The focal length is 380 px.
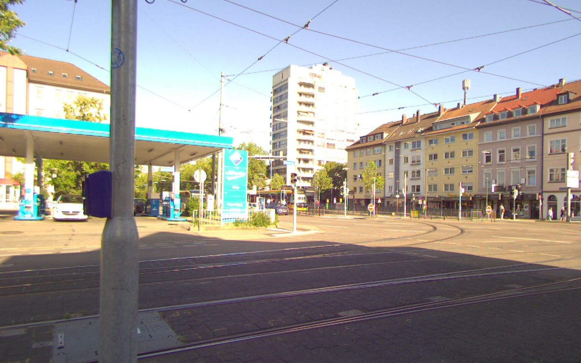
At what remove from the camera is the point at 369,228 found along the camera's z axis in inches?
785

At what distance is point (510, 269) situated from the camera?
7.90 metres

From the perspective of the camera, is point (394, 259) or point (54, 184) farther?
point (54, 184)

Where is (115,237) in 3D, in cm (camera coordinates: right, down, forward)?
(-641, 199, 1386)

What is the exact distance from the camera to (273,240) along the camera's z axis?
525 inches

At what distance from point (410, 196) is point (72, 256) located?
72369 mm

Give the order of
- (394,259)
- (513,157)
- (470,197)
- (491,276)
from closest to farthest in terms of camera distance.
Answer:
(491,276) → (394,259) → (513,157) → (470,197)

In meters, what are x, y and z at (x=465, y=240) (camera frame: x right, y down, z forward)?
(6.31, 2.04, 13.76)

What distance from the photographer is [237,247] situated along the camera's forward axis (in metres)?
11.3

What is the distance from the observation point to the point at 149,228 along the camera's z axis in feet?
56.4

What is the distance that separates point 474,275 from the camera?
23.6 feet

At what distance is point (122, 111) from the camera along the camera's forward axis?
1687 mm

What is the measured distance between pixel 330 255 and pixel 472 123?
62946 mm

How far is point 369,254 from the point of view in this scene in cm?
952

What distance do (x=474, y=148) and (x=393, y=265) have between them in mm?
63428

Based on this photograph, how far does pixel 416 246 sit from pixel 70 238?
11888 mm

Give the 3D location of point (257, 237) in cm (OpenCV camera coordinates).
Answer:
(-130, 212, 1496)

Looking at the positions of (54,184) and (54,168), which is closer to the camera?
(54,184)

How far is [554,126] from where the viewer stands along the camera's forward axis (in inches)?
2129

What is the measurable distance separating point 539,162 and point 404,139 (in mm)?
26158

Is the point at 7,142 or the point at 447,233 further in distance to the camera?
the point at 7,142

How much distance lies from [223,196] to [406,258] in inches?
481

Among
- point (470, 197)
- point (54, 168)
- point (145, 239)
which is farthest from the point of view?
point (470, 197)
